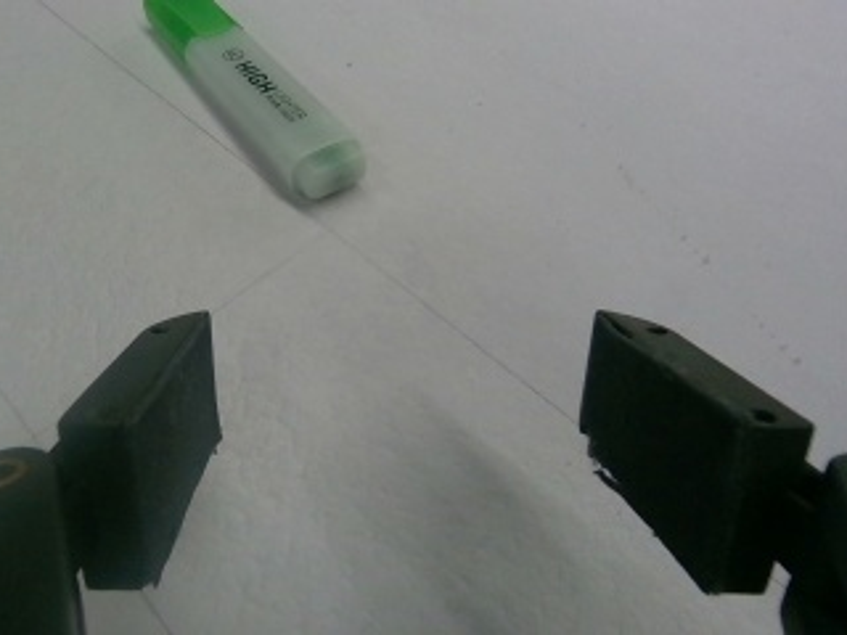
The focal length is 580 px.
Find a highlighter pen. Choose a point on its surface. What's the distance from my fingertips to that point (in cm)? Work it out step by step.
Where the fingertips would meet: at (393, 350), depth: about 11.2 cm
Highlighter pen: at (292, 133), depth: about 17.1 cm
Ahead = object depth - fingertip depth = 17.1 - 11.2 = 5.9 cm
Right of the fingertips: about -2.5 cm
Down from the fingertips: about -6.1 cm
Straight-line distance = sqrt(ahead^2 + right^2 + down^2) = sqrt(5.9^2 + (-2.5)^2 + (-6.1)^2) = 8.8 cm
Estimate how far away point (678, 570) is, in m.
0.122
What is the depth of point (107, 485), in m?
0.066
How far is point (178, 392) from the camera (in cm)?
8.0
